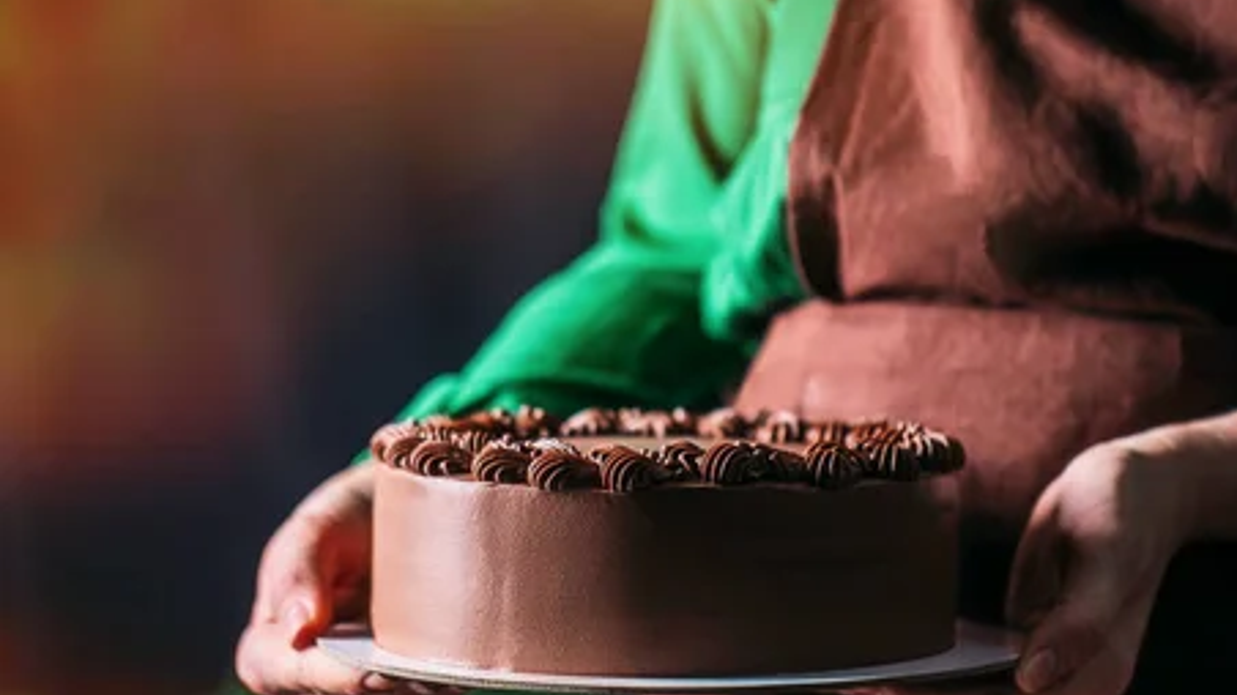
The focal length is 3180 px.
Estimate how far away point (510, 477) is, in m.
1.176
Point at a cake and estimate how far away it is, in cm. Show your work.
Location: (660, 540)
Opposite edges: (376, 540), (956, 545)
Apparent span = sqrt((956 - 376)^2 + (545 - 540)^2) = 580 px
Physical span ≈ 21.4 cm
Distance = focal length * physical span / apparent span = 3180 * 21.4 / 580 = 117.3 cm
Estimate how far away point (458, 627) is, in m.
1.178
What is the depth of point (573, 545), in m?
1.163
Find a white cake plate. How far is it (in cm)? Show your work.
Location: (907, 671)
Opposite edges: (327, 649), (1011, 666)
Apparent span = sqrt((1011 - 327)^2 + (666 - 649)^2) = 684 px
Physical span ≈ 25.6 cm
Distance = focal length * physical span / apparent span = 3180 * 25.6 / 684 = 119.0 cm
